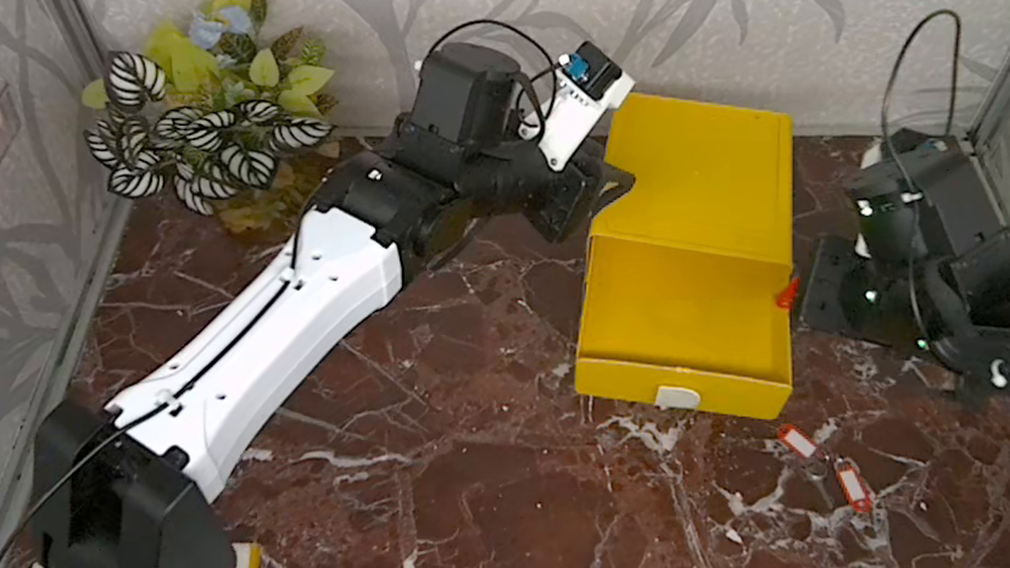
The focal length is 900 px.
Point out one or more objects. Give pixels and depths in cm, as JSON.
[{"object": "artificial potted plant", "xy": [222, 116], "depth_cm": 87.4}]
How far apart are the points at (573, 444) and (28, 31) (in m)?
0.775
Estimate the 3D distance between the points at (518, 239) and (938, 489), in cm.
53.3
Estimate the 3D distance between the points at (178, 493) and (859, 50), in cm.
102.3
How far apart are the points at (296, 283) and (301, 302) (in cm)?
1.3
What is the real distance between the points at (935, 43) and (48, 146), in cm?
112.4
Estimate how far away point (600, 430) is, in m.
0.954
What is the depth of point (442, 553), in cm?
87.2
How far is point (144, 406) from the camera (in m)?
0.466
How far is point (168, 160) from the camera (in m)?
0.924
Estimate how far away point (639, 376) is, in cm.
77.5
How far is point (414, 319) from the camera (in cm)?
104.6
